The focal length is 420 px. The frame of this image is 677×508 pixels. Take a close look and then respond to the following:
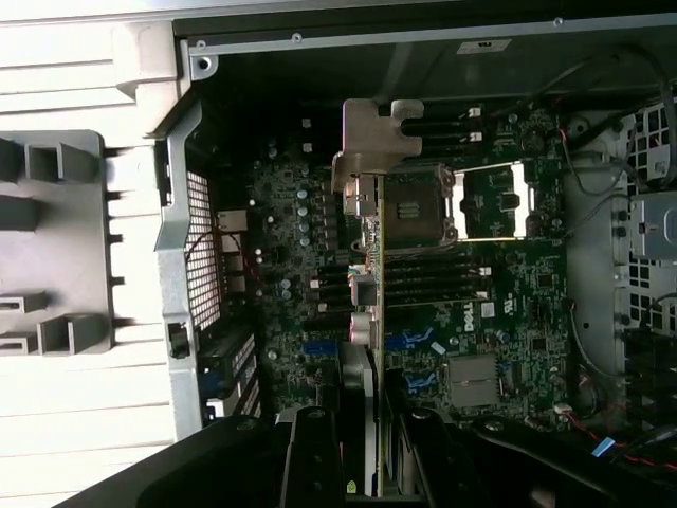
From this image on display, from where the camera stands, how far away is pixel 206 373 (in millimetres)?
263

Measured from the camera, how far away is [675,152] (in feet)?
0.957

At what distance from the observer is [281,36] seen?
0.216 metres

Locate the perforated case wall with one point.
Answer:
(201, 255)

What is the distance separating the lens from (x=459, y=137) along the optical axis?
0.361 m

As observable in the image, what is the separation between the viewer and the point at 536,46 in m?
0.259

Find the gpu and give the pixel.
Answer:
[370,243]

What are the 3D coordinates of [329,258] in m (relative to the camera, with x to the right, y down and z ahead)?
(-0.007, -0.001, 0.371)

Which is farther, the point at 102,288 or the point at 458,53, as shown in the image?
the point at 102,288

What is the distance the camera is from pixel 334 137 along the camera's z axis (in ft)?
1.187

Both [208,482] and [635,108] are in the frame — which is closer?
[208,482]

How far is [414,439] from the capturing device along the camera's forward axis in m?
0.096

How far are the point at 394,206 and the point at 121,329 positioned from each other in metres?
0.280

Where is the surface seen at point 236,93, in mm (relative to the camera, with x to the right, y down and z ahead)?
(-73, -120, 299)

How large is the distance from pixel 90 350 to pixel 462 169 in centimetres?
38.0

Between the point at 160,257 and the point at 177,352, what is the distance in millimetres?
52

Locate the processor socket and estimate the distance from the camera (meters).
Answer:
(417, 205), 0.369 meters

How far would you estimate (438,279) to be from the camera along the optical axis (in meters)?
0.371

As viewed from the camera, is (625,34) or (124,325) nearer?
(625,34)

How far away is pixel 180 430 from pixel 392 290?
8.23 inches
